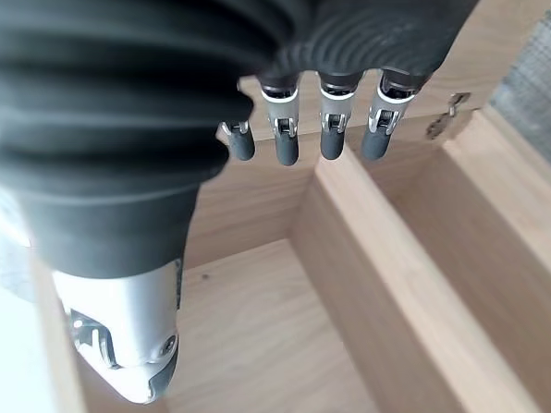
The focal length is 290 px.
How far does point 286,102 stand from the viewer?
0.164 meters

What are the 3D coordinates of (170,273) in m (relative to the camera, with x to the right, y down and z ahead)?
(-0.025, 0.016, 0.068)

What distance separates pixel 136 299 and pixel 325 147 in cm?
17.3

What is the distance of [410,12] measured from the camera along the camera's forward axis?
2.87 inches

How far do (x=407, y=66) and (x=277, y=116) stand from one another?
91 mm

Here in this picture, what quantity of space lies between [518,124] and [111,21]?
80.2cm

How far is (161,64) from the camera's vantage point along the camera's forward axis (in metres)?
0.048

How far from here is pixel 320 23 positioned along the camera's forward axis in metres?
0.069

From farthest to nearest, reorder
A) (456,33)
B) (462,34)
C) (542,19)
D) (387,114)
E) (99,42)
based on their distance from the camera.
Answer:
(542,19) > (462,34) > (387,114) > (456,33) > (99,42)

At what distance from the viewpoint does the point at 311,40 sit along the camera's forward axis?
0.243 feet

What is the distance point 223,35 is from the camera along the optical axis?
0.053 metres

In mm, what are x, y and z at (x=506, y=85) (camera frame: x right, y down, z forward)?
(485, -254, 637)

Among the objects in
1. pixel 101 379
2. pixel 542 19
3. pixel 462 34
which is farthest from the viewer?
pixel 542 19

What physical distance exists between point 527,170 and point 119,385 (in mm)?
747

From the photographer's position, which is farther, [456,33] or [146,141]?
[456,33]

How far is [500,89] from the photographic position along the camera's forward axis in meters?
0.646

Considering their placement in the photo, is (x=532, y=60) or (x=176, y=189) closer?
(x=176, y=189)

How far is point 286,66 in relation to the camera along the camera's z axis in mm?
82

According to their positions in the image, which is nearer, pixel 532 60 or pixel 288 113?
pixel 288 113

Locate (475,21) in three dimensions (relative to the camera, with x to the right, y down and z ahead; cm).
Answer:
(30.6, -28.3, 46.8)

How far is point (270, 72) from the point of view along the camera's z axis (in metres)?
0.079

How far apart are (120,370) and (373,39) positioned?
10.4 cm
